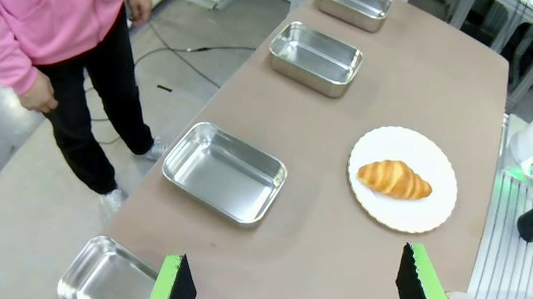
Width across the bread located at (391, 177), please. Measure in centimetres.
roughly 6.7 cm
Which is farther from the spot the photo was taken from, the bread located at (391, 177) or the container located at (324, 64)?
The container is the more distant one.
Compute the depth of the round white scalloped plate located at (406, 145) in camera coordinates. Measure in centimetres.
That's 69.9 cm.
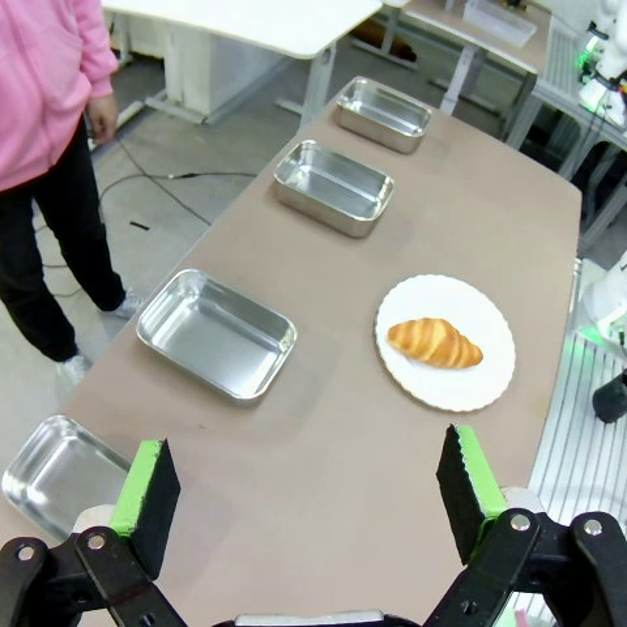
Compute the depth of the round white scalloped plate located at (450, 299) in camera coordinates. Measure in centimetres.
That's 69.9 cm.
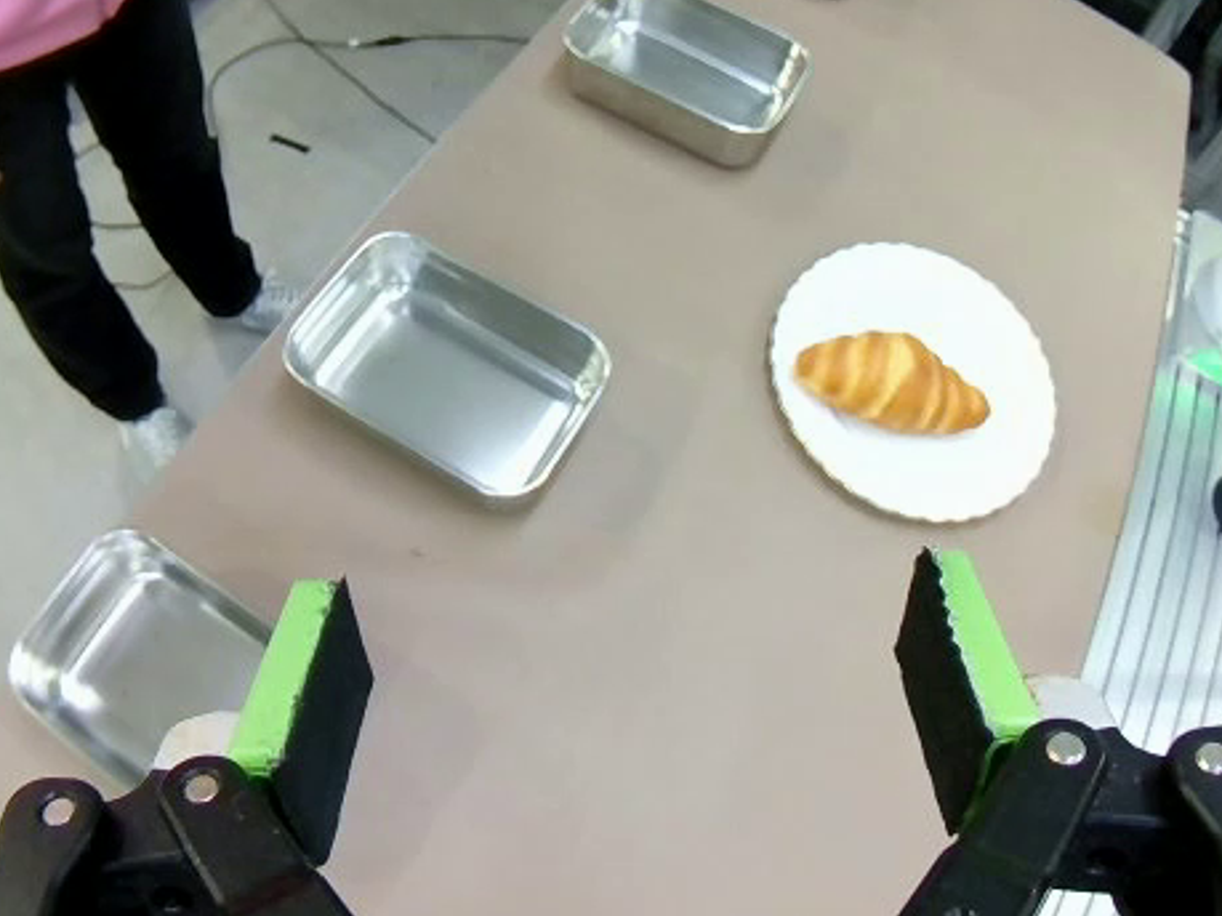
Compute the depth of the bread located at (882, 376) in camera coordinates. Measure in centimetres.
That's 62.5 cm.
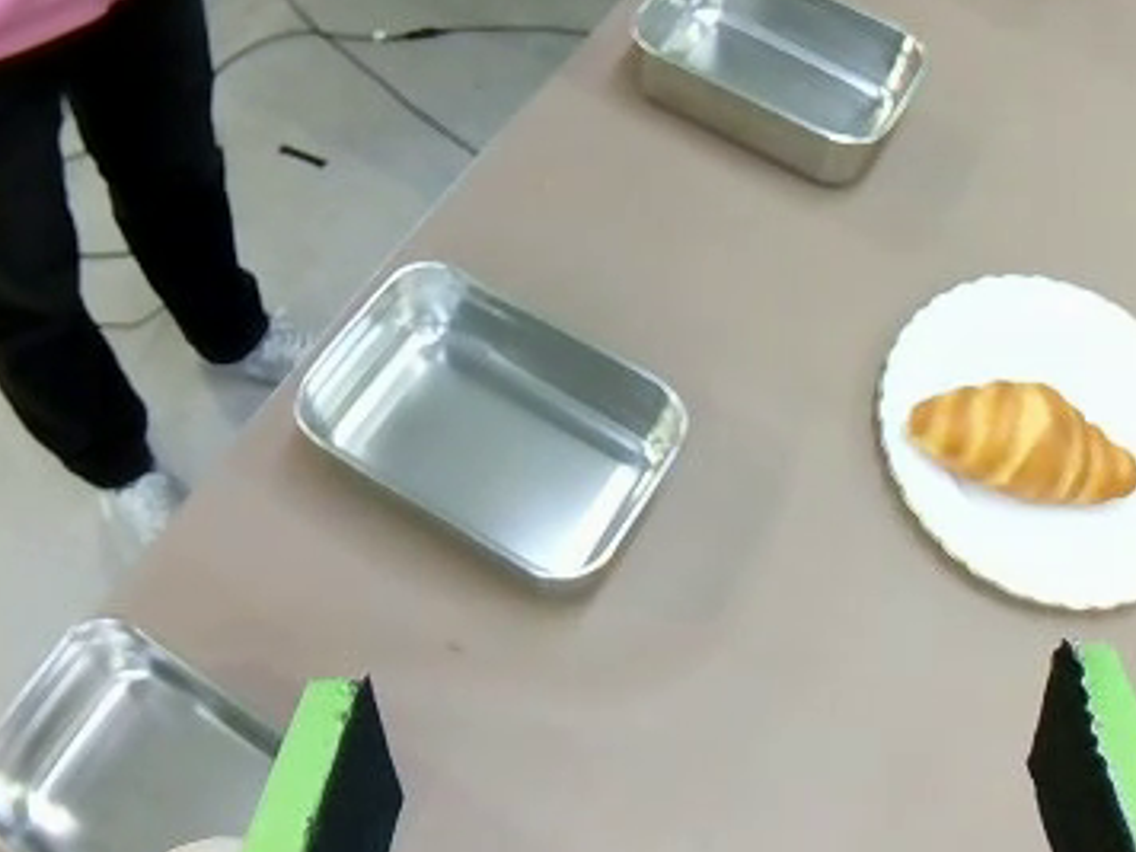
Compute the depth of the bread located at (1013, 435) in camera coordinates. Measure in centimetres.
That's 62.5 cm.
